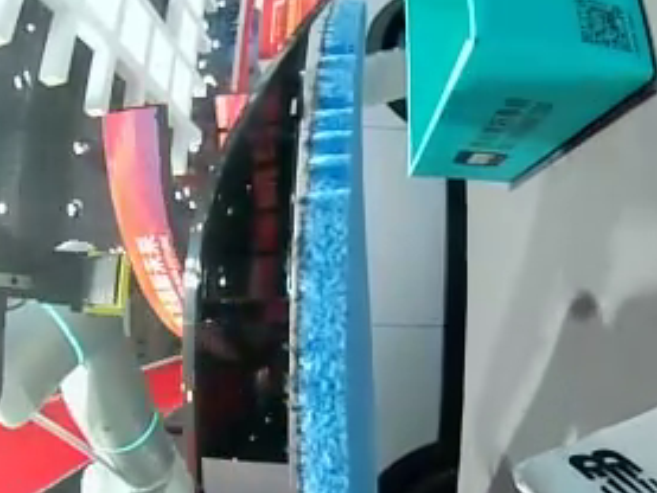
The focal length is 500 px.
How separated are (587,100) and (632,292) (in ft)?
0.515

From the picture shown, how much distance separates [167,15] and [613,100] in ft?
23.548

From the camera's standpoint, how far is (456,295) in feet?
8.333

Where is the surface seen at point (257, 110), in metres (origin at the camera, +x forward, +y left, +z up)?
(2.707, 0.393, 0.763)

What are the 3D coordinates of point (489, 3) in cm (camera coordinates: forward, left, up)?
(29.9, -10.2, 16.8)

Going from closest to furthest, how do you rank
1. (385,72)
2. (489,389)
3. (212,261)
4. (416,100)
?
(416,100) < (489,389) < (385,72) < (212,261)

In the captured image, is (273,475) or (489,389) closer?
(489,389)

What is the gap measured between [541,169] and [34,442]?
5801 millimetres

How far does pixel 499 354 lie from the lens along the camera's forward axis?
26.73 inches

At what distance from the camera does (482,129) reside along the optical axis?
454 millimetres

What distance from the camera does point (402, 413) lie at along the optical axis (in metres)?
2.449

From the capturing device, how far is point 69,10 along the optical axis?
17.630 feet

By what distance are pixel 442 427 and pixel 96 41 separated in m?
6.358

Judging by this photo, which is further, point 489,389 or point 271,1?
point 271,1

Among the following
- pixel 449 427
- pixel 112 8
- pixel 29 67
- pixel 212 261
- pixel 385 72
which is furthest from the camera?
pixel 112 8

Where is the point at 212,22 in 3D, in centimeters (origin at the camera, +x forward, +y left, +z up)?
(629.6, 158.5, 311.2)

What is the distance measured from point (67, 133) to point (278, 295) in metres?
4.540

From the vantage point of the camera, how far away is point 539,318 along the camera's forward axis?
0.537 meters

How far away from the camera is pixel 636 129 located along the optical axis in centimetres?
32.9

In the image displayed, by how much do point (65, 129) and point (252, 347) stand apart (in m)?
4.583

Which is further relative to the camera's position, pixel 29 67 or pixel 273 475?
pixel 29 67

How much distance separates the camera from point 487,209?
78.0cm

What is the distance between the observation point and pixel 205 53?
246.29 inches
